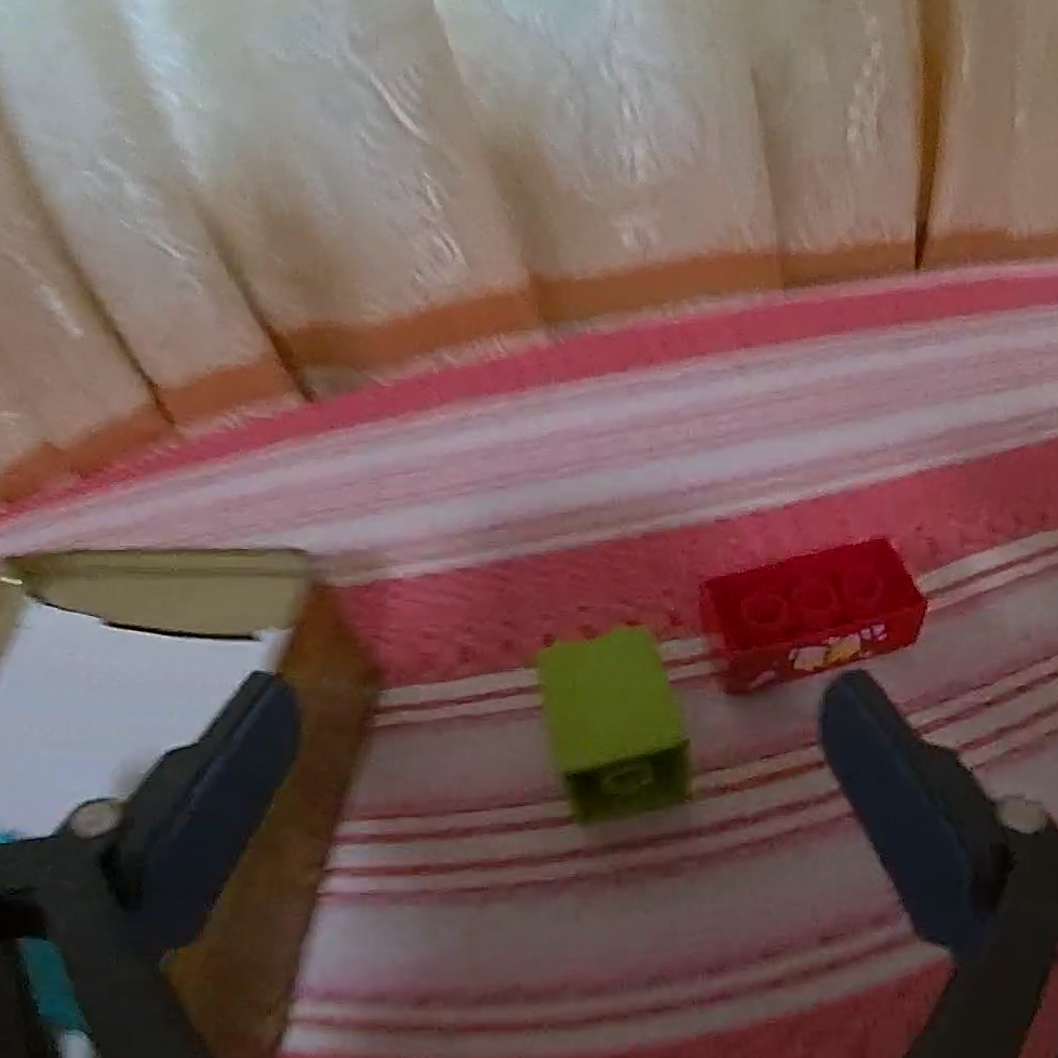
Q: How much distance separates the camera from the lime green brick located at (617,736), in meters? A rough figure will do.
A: approximately 0.15 m
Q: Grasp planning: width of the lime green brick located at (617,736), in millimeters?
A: approximately 33 mm
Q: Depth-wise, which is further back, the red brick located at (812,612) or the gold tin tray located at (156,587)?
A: the gold tin tray
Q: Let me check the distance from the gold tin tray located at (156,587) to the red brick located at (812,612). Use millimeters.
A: approximately 231 mm
